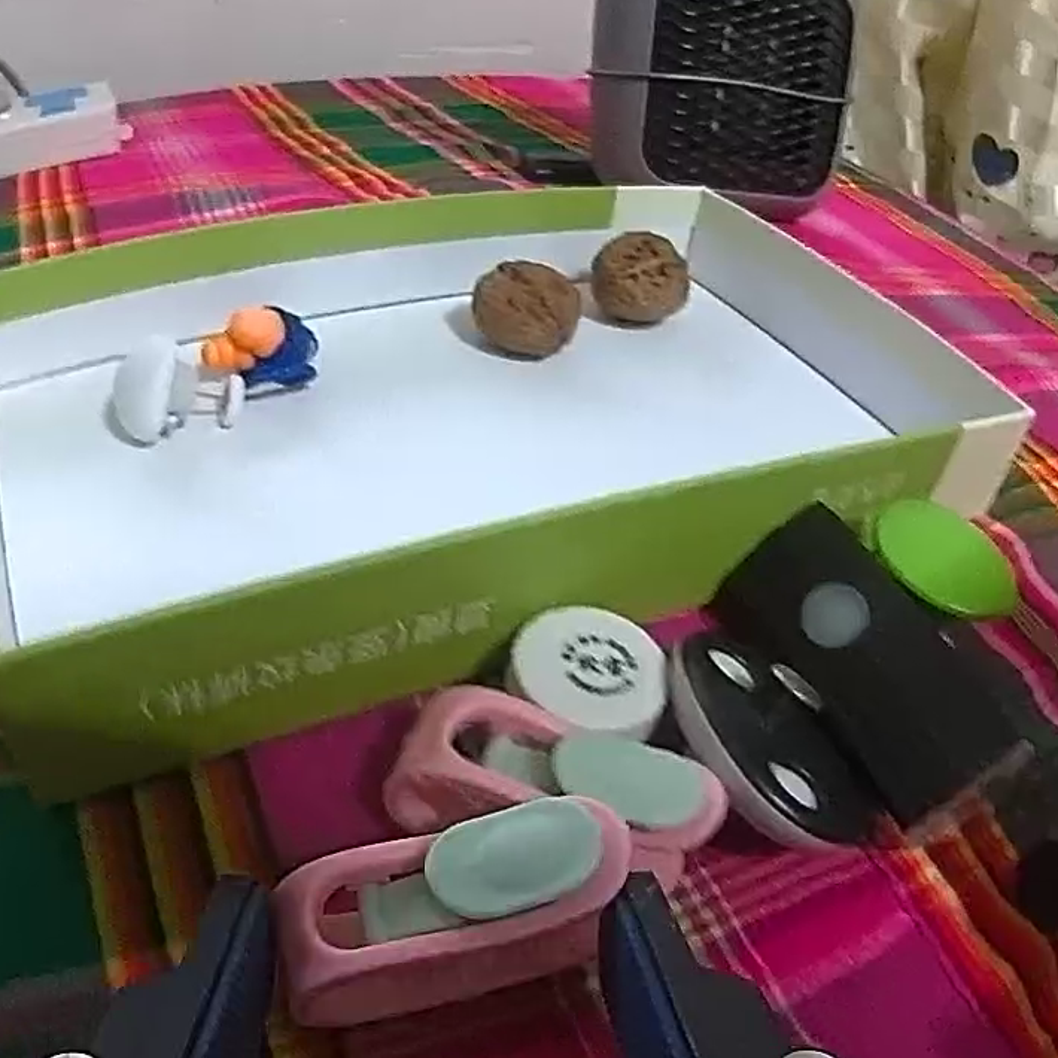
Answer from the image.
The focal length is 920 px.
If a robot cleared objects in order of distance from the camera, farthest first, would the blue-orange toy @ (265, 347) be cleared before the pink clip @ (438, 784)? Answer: yes
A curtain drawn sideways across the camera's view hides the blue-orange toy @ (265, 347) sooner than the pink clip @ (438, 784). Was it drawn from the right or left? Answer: left
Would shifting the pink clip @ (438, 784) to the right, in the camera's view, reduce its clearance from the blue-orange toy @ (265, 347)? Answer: no
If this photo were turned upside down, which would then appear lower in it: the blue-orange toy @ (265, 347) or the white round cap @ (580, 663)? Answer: the blue-orange toy
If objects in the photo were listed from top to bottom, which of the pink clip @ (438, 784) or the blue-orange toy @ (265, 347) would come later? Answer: the pink clip
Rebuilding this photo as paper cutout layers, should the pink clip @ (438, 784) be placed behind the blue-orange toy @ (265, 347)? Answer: no
